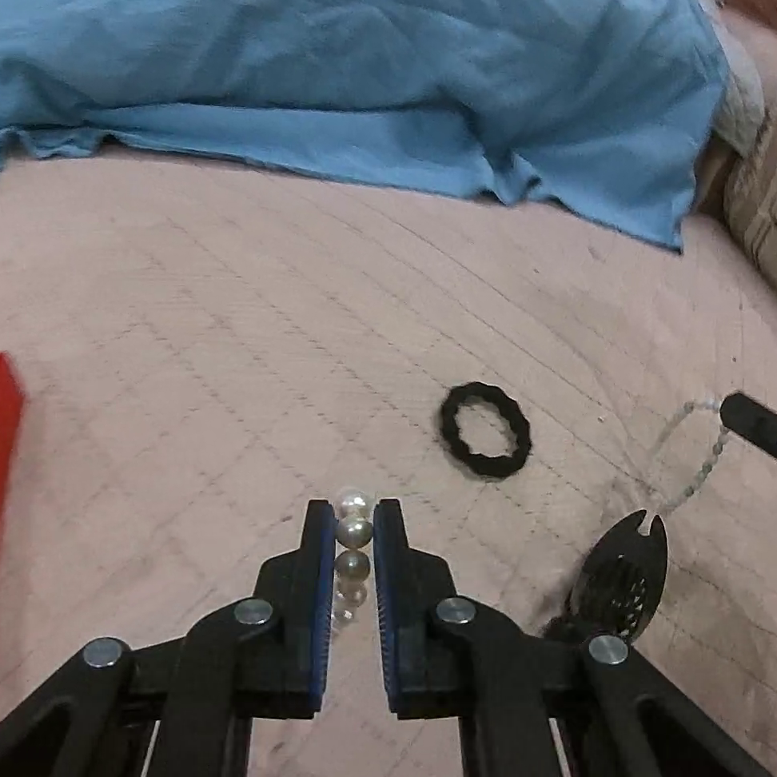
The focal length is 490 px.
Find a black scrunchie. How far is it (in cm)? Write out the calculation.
Pixel: (499, 466)
Edges: (445, 399), (526, 460)
Apparent span = sqrt((526 - 445)^2 + (460 - 399)^2) = 101 px
Physical span: about 5.7 cm
Depth = focal length * physical span / apparent span = 490 * 5.7 / 101 = 27.7 cm
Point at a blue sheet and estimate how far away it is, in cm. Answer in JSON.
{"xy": [400, 18], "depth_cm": 35.5}
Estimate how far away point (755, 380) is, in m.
0.346
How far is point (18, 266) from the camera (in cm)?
28.4
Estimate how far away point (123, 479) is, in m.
0.211
